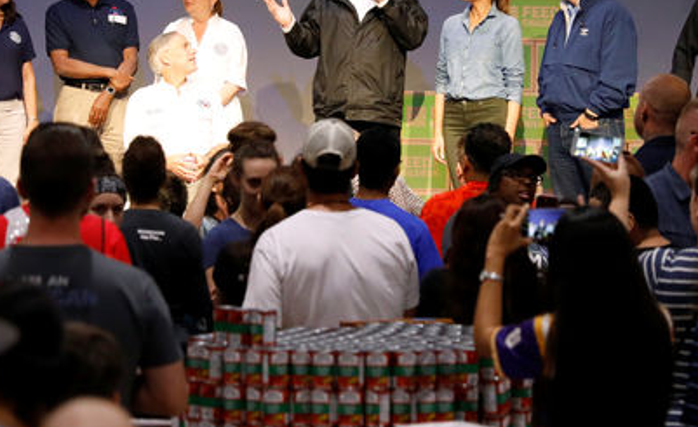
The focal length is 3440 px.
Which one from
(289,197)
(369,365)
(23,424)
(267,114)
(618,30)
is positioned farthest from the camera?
(267,114)

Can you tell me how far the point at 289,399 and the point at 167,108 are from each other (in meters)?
11.1

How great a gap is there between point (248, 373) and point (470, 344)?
638 millimetres

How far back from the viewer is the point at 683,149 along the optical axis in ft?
36.8

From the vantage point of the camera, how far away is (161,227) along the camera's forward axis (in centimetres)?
1068

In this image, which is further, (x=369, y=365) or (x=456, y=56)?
(x=456, y=56)

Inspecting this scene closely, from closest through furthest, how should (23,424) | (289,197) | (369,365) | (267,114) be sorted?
1. (23,424)
2. (369,365)
3. (289,197)
4. (267,114)

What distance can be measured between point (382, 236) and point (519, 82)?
10.6 metres

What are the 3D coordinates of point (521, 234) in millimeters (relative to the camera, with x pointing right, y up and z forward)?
(429, -52, 8567)

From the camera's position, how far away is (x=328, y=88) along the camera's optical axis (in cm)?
1946

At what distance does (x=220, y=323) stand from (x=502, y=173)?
3904mm

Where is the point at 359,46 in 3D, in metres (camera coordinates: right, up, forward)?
(0.06, 0.94, 19.31)

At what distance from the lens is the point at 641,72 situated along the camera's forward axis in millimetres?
23261

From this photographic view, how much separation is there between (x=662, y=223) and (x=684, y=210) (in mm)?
110

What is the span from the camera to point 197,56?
19504 mm

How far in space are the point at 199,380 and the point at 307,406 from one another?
387mm

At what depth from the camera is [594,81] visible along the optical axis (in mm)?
19373

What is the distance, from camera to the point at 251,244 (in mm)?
10862

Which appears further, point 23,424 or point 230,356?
point 230,356

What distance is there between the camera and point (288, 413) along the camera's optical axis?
25.1 ft

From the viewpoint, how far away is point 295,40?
1959cm

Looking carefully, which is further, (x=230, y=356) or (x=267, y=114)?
(x=267, y=114)

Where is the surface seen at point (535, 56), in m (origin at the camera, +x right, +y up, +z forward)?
(1.17, 0.98, 21.63)
